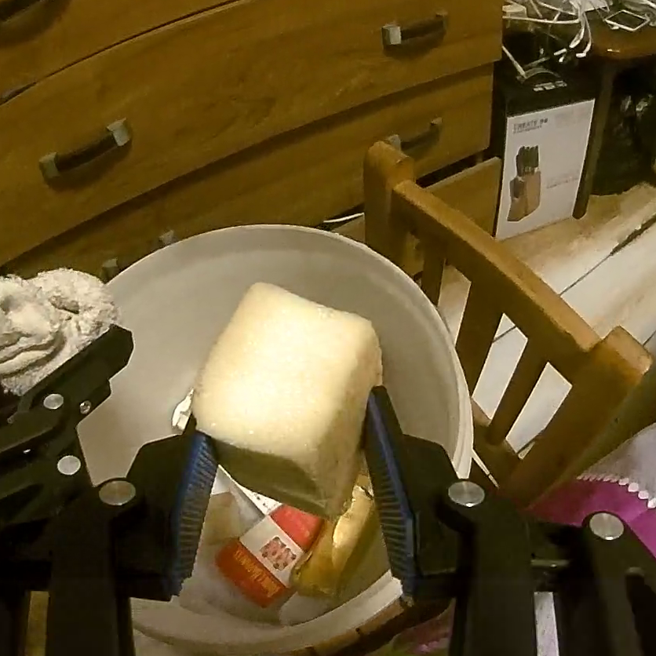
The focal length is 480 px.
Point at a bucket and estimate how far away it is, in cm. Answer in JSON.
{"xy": [176, 297], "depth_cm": 32.7}
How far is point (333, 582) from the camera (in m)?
0.27
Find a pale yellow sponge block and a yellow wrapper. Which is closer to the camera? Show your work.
Pale yellow sponge block: at (286, 382), depth ≈ 10.2 cm
Yellow wrapper: at (325, 566), depth ≈ 26.9 cm
Compare the depths: 10.2 < 26.9
Closer: pale yellow sponge block
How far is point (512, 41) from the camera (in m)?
0.72
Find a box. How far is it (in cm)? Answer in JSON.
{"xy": [548, 113], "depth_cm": 73.0}
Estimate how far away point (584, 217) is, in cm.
93.3
